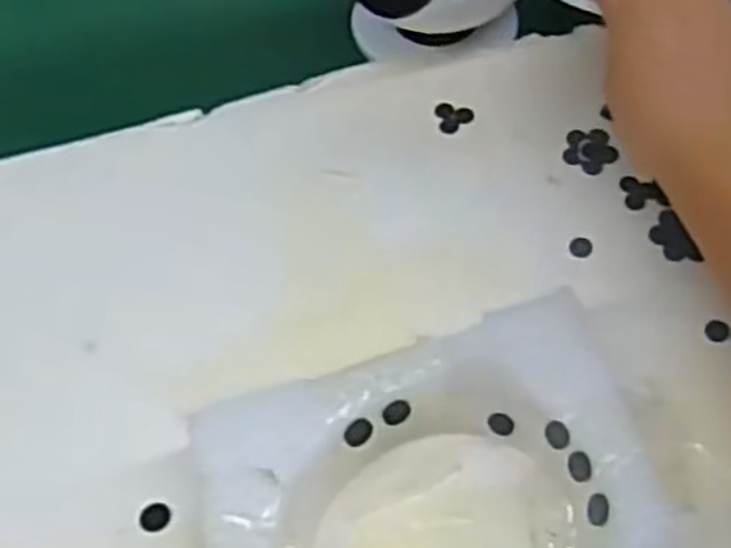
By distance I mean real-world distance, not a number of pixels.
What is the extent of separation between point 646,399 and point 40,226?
0.867ft

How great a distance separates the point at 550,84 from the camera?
46.1 cm

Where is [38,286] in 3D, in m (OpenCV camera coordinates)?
(-0.129, 0.004, 0.417)

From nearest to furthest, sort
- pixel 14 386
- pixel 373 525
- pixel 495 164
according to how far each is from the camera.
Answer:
1. pixel 373 525
2. pixel 14 386
3. pixel 495 164

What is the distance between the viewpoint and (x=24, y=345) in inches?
15.94

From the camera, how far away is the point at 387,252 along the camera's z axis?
0.411 m

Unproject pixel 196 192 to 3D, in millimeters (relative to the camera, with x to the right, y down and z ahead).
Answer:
(-71, -37, 433)

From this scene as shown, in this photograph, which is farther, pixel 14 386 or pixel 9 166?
pixel 9 166

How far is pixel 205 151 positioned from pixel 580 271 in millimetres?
179

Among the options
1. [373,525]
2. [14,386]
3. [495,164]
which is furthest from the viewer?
[495,164]

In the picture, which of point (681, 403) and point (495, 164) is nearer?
point (681, 403)

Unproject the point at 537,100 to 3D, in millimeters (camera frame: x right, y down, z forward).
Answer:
(85, -86, 457)

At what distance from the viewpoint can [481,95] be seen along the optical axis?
461 millimetres

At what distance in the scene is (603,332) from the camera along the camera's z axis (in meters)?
0.387

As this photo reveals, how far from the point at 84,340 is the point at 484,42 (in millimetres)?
237

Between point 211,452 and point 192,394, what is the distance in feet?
0.181

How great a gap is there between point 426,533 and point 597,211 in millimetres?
164

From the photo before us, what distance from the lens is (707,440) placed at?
0.350 m

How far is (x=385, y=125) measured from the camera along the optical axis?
0.450m

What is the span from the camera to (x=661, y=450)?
35.9cm

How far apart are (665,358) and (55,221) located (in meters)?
0.264

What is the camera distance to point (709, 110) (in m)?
0.369

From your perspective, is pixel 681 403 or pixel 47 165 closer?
pixel 681 403
